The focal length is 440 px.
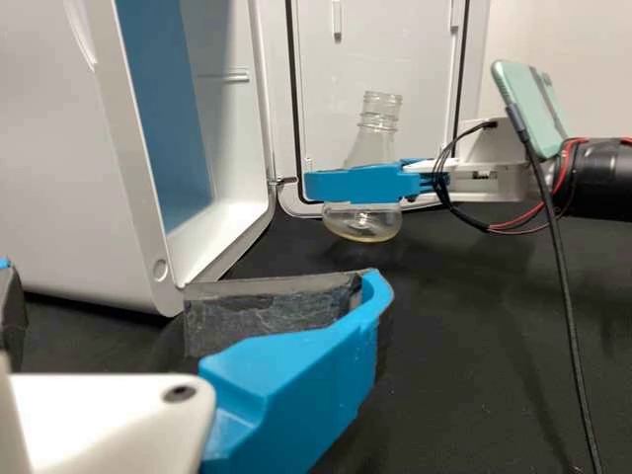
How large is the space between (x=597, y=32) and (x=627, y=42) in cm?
3.7

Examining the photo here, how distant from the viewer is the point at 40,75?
12.32 inches

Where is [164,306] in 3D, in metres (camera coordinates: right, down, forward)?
(-0.131, 0.060, 0.388)

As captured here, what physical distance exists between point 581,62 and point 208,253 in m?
0.54

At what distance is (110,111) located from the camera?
314mm

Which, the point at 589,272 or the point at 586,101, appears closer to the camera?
the point at 589,272

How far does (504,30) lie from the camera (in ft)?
1.99

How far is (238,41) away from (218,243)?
229 millimetres

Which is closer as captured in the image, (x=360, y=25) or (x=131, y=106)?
(x=131, y=106)

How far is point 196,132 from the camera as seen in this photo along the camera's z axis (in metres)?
0.55

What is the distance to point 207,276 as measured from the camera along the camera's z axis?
1.444 feet

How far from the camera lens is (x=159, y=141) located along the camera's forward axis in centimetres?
48.8

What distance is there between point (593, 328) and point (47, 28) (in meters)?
0.46

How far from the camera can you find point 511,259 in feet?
1.57

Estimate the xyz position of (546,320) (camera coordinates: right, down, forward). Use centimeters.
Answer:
(19.9, 7.0, 38.1)

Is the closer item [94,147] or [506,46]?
[94,147]

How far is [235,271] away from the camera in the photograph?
1.578ft

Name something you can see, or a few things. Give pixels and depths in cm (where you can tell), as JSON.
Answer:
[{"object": "door", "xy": [395, 59], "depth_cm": 53.5}, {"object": "flask", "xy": [373, 148]}, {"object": "incubator", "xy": [59, 148], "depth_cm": 33.6}]
